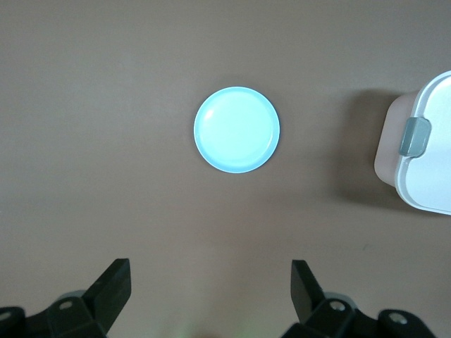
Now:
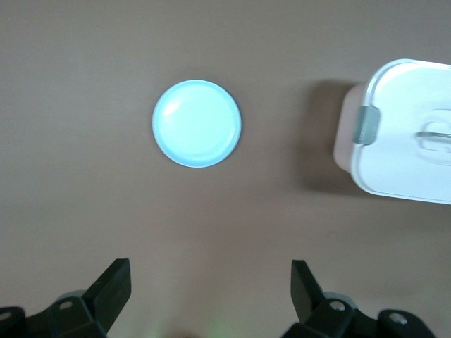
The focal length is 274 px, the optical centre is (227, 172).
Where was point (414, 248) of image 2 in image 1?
out of view
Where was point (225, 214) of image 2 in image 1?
[259, 220]
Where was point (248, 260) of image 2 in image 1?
[279, 269]
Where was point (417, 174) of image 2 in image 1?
out of view
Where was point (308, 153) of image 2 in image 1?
[347, 163]
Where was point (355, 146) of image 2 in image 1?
[401, 158]
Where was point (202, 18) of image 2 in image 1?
[247, 27]
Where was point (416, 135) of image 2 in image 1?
out of view
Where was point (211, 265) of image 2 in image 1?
[242, 270]
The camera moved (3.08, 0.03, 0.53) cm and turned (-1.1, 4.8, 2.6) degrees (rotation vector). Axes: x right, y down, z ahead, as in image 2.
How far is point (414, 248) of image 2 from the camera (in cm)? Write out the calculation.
Match in image 1: out of view, so can't triangulate
Estimated depth ≈ 69.4 cm
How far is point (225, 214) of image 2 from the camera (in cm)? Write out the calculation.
Match in image 1: (259, 220)
Lens distortion: small
Corrected for the turn = (259, 220) rotated by (1.1, -4.8, -2.6) degrees = (238, 213)
Parallax in x = 238 − 225 = 13 px
Pixels from centre = 238 − 227 = 11 px
Depth = (focal length × move right − pixels from centre × move ahead) ÷ parallax = (274 × 3.08 − 11 × 0.53) ÷ 13 = (843.92 − 5.83) ÷ 13 = 838.09 ÷ 13 = 64.5 cm
